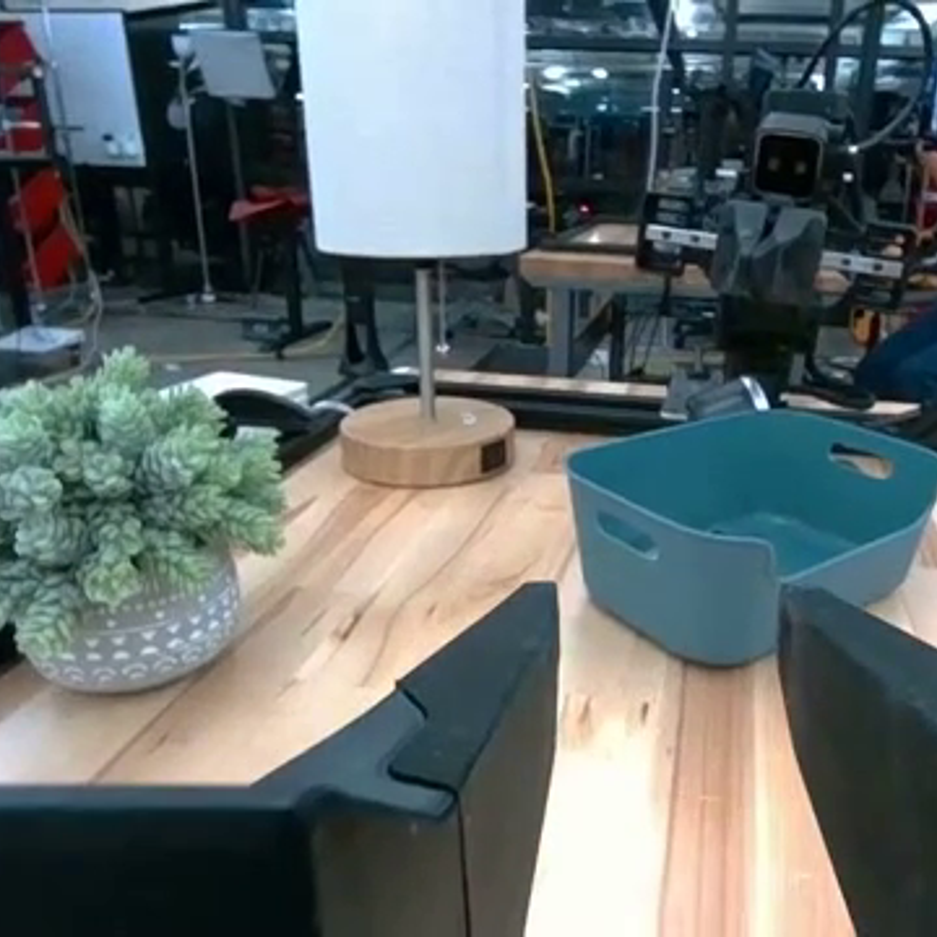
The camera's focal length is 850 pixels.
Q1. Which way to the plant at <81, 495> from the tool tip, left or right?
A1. Confirmed: left.

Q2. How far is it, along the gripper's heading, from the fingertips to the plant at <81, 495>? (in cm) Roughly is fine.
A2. 21 cm forward.

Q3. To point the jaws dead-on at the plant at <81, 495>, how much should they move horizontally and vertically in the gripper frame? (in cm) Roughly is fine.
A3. Move 21 cm left and 6 cm down.

